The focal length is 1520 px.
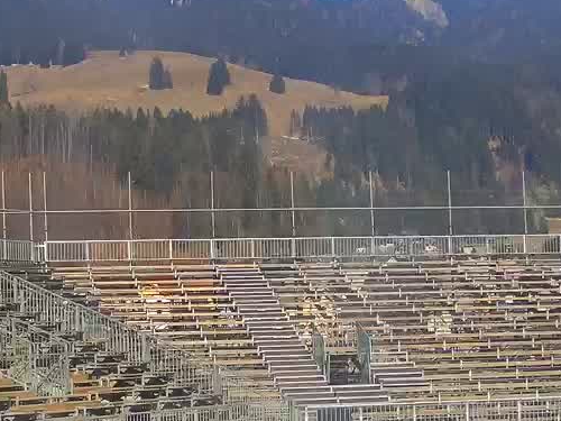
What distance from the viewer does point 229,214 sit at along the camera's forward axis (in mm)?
76449

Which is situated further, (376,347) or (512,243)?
(512,243)

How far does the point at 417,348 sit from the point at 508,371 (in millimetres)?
2398

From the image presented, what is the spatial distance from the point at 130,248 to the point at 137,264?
1010mm

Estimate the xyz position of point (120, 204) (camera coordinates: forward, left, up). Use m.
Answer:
(78.21, 8.22, 0.29)

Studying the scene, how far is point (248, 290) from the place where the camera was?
4050 centimetres

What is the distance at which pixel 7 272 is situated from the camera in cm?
3785

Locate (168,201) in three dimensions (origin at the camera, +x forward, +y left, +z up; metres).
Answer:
(79.78, 5.85, 0.47)

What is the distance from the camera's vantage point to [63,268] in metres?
40.3

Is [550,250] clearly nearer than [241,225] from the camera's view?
Yes

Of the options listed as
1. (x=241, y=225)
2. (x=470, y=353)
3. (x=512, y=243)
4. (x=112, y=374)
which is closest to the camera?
(x=112, y=374)

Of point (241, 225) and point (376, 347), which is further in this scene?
point (241, 225)

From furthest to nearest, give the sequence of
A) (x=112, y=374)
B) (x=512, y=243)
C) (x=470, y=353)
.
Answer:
(x=512, y=243)
(x=470, y=353)
(x=112, y=374)

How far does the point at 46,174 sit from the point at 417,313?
41725mm

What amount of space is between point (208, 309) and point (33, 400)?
461 inches

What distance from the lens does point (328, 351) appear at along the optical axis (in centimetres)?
3727

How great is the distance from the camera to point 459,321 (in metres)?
39.3

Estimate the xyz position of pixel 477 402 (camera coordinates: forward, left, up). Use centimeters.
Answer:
(3127, -404, -394)

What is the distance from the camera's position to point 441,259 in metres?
43.6

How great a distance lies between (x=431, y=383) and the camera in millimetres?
35961

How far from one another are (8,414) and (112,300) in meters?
12.7

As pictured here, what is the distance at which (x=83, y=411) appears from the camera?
27.7 metres

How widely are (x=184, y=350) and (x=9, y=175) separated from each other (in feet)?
140
